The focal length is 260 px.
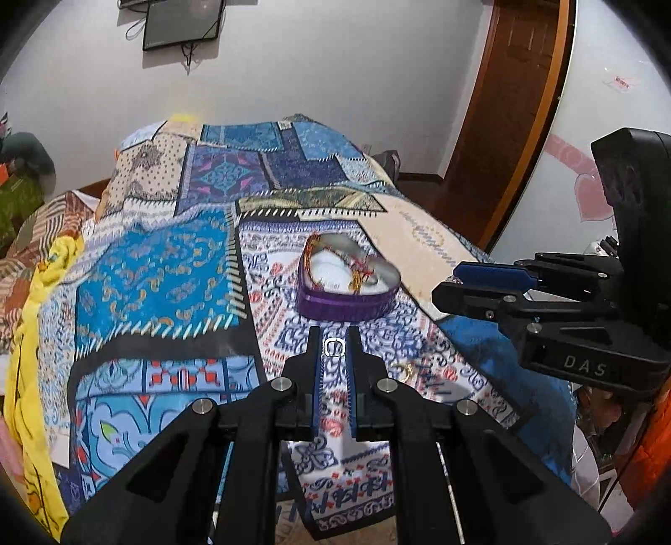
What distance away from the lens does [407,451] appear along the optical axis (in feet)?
0.166

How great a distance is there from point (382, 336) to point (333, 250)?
0.353 ft

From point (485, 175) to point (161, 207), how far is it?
200.0cm

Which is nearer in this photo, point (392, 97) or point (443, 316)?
point (443, 316)

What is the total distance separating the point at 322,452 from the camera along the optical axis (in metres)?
0.142

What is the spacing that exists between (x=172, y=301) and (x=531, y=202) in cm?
131.6

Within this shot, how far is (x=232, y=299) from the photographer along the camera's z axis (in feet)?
0.727

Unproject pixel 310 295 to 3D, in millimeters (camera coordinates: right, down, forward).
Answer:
(-21, 21, 208)

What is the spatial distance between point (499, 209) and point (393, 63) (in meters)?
1.141

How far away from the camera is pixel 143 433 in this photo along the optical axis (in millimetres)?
113

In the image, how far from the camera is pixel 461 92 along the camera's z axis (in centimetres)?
155.8

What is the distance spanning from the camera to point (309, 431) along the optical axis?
0.217 ft

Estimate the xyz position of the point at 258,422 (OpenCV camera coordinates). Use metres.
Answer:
(-0.022, 0.043, 0.061)

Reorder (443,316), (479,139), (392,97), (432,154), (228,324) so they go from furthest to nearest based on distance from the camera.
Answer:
(432,154), (479,139), (392,97), (443,316), (228,324)

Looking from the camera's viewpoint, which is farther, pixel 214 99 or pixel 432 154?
pixel 432 154

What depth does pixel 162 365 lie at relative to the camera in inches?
6.07

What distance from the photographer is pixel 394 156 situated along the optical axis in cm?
156.3

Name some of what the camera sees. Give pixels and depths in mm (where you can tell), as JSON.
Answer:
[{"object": "small silver ring", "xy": [334, 347]}, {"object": "wooden door", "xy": [503, 125], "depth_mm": 1357}, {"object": "purple heart-shaped tin", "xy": [342, 308], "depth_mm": 213}, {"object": "yellow cloth", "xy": [29, 319]}, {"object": "bedspread", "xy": [168, 268], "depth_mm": 238}]
